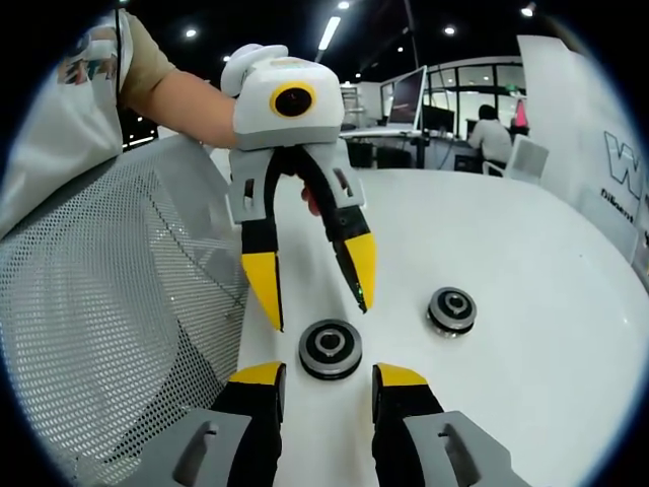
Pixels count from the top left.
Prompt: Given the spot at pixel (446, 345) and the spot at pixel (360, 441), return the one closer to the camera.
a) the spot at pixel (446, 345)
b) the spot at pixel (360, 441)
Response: b

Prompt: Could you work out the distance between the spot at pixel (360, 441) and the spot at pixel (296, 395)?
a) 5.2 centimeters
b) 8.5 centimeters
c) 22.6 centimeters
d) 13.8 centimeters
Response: a

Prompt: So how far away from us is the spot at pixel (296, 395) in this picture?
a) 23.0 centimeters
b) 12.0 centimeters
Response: b

